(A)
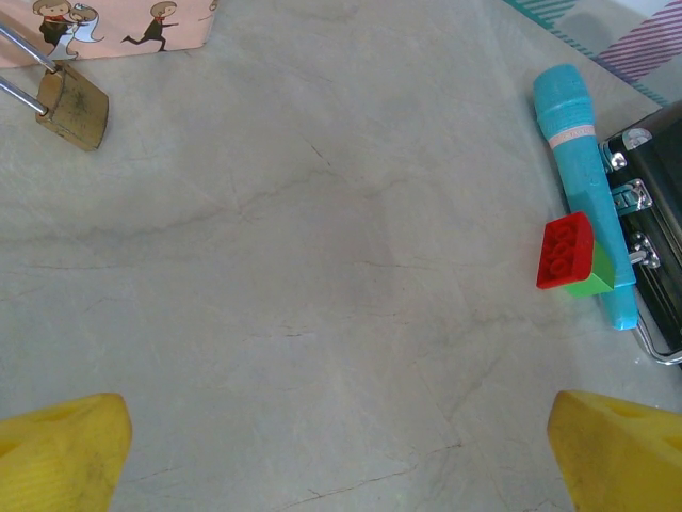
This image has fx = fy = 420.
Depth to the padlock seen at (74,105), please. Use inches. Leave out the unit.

7.2

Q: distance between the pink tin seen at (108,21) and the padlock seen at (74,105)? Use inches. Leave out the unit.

1.8

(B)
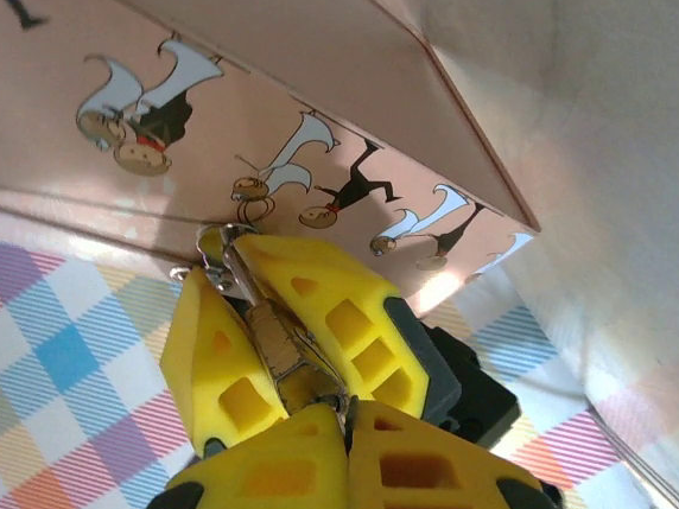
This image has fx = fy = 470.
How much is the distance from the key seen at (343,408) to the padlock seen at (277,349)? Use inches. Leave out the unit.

0.8

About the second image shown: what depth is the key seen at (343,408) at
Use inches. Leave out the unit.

3.4

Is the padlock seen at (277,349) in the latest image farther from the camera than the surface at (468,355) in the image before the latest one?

nope

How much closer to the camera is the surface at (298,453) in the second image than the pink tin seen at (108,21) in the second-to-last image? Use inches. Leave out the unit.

4.8

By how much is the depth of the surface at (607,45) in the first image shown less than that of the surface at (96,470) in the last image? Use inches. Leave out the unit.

10.1

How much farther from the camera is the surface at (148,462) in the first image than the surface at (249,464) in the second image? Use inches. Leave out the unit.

4.2

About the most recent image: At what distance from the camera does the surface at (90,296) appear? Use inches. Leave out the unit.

29.5

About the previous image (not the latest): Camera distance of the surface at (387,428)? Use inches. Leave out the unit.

9.2

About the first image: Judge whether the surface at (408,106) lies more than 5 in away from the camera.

yep

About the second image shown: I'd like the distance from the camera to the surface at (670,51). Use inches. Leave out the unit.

4.7

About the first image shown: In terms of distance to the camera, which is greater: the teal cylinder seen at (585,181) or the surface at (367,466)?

teal cylinder seen at (585,181)

